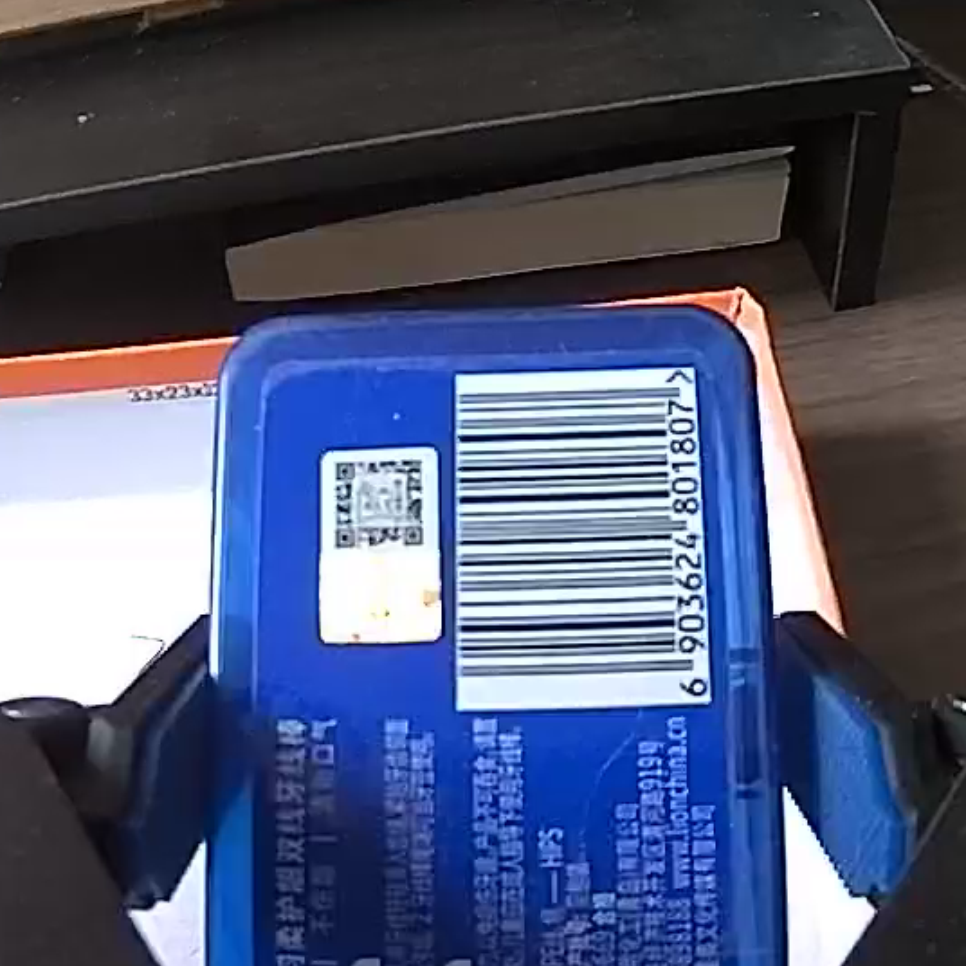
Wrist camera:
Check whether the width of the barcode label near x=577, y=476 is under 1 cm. no
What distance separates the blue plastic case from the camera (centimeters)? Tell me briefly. 12.2 cm or so.
